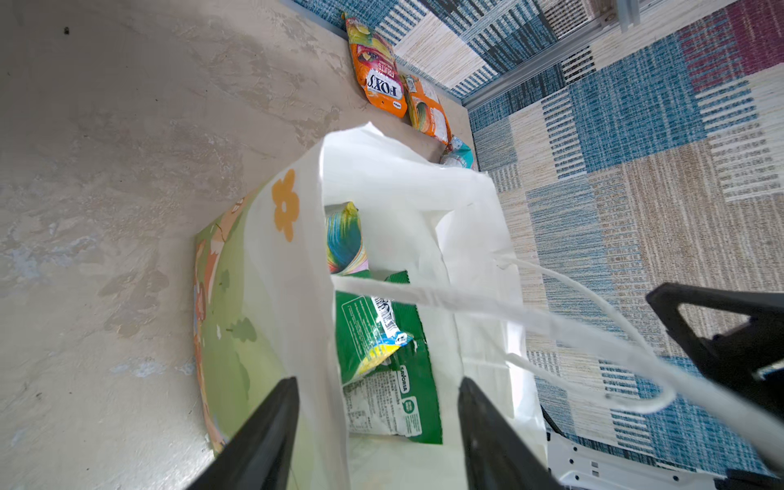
[request] According to the camera on the gripper, do we move up or down to point at the green packet at 393,399?
[reply] Down
[request] Which direction, left or right, aligns the end effector with the green packet at 393,399?
[reply] Right
[request] How much more must the gripper move forward for its fingers to be level with the green packet at 393,399 in centimetres?
[reply] 9.8 centimeters
